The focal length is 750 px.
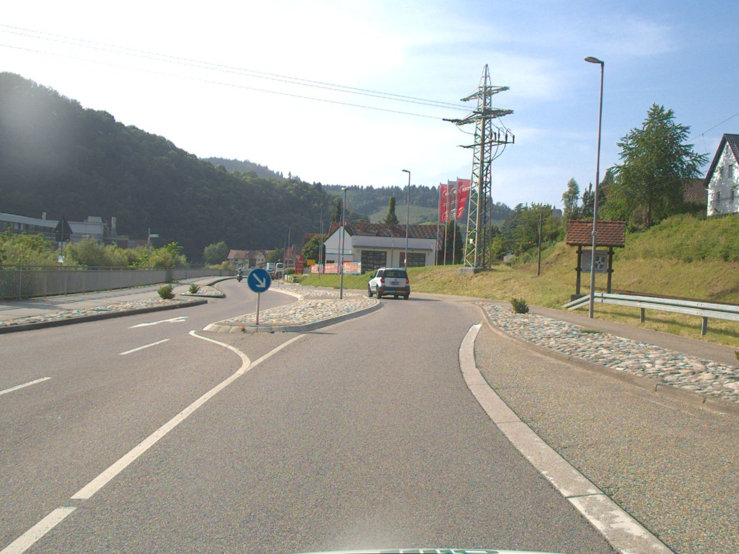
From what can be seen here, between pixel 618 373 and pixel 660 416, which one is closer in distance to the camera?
pixel 660 416

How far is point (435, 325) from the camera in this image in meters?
20.6

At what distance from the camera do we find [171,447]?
6.47m

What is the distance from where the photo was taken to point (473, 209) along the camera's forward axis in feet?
164

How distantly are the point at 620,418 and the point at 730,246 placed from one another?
47.8 m

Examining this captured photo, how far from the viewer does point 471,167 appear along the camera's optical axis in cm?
5000

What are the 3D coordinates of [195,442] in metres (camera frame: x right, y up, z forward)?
(-1.51, -1.38, 6.55)

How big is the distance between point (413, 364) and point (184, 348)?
15.9 ft

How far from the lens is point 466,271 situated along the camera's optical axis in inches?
1945

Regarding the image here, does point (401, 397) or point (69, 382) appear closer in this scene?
point (401, 397)

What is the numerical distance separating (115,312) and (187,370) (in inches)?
538

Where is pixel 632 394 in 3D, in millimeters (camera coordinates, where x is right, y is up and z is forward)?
(3322, -1417, 9283)

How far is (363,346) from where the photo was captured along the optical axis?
14890 mm

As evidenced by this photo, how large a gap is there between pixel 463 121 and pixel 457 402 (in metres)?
44.6

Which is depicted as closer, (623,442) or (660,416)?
(623,442)

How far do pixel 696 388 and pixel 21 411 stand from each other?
7.85m

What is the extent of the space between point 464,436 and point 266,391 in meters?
3.35

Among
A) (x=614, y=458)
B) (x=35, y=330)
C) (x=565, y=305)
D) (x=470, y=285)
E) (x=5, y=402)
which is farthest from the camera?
(x=470, y=285)

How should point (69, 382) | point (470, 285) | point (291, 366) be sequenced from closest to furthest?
point (69, 382)
point (291, 366)
point (470, 285)

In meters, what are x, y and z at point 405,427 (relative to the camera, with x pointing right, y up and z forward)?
(0.35, -1.41, 7.33)

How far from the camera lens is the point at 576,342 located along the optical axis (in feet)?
47.4

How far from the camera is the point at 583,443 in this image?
6458 millimetres

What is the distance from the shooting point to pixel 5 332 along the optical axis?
1759 centimetres
